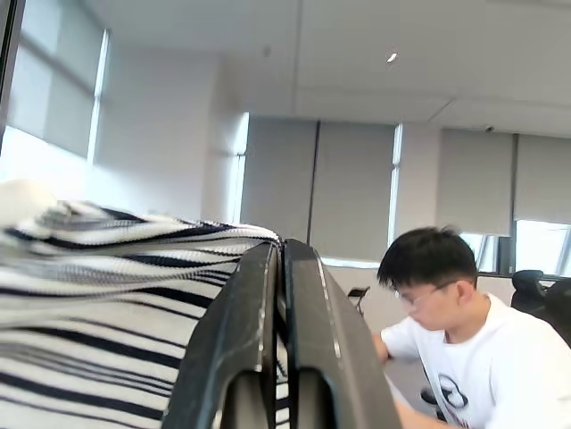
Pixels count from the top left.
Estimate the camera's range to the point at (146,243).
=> 110 mm
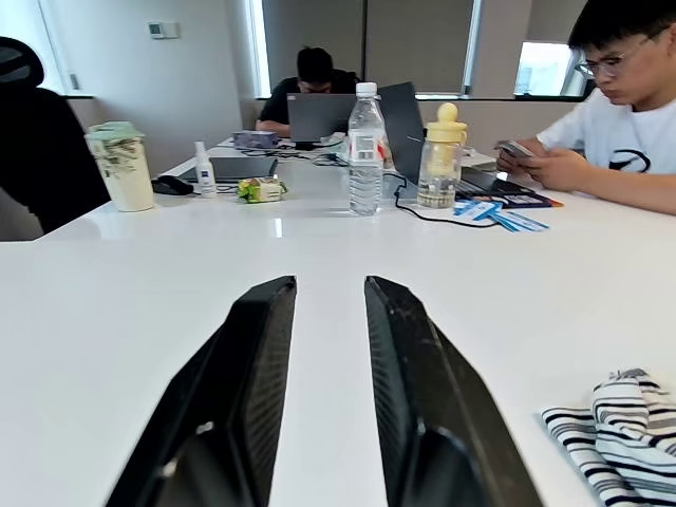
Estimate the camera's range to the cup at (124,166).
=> 589 mm
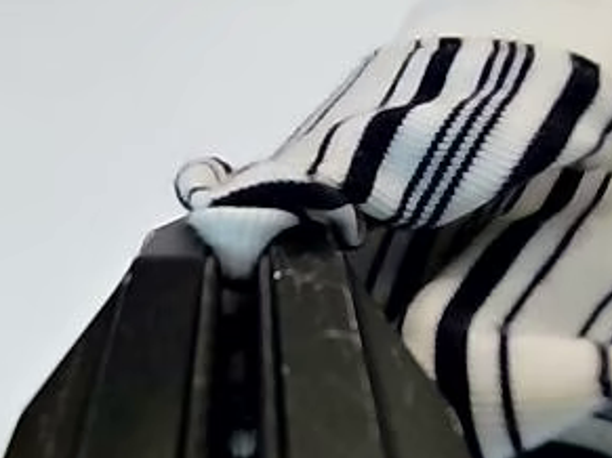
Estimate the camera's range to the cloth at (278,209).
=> 80 mm
